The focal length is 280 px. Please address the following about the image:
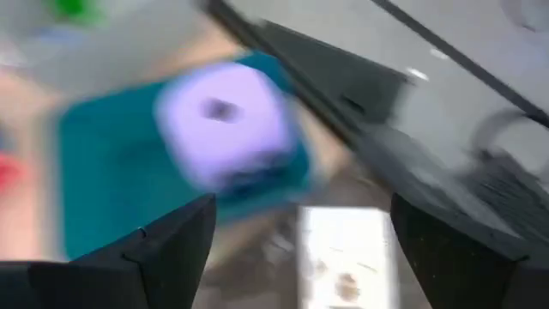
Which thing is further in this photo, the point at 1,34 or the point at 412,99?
the point at 412,99

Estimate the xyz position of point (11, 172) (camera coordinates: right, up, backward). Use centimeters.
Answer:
(-25.2, -1.6, -26.2)

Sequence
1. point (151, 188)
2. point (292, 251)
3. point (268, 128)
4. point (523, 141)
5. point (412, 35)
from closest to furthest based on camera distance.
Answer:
point (268, 128), point (292, 251), point (151, 188), point (523, 141), point (412, 35)

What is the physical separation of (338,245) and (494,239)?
0.522 feet

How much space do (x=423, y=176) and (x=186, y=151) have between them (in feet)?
0.532

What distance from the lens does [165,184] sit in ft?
0.849

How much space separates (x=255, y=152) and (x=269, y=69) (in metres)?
0.080

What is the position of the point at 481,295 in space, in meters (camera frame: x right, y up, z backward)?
(0.048, -0.033, -0.065)

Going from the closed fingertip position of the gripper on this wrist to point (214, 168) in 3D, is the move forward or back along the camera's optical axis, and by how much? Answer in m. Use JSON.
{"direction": "forward", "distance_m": 0.078}

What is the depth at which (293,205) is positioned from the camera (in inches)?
9.41

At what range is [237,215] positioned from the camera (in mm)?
188

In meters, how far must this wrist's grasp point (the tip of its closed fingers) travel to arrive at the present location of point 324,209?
0.128

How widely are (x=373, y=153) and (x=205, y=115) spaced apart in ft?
0.415

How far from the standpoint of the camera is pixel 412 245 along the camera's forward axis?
91mm

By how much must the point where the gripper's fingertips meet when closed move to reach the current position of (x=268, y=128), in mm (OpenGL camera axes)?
(-16, 38, -86)

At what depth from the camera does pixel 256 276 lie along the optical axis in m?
0.222

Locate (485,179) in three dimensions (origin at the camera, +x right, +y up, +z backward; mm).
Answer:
(405, -46, -532)

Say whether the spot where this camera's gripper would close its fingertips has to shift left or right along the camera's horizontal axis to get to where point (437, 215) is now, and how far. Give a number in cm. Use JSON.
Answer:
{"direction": "right", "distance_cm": 3.7}

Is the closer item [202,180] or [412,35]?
[202,180]

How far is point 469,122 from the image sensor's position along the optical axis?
1208 mm

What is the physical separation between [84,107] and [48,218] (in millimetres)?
112

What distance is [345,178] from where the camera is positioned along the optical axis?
0.245 metres

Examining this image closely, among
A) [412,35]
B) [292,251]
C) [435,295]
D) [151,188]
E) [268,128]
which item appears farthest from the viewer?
[412,35]

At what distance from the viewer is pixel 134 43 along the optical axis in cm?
26.7

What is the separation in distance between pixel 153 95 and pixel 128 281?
0.220m

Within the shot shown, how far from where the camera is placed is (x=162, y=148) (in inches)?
10.72
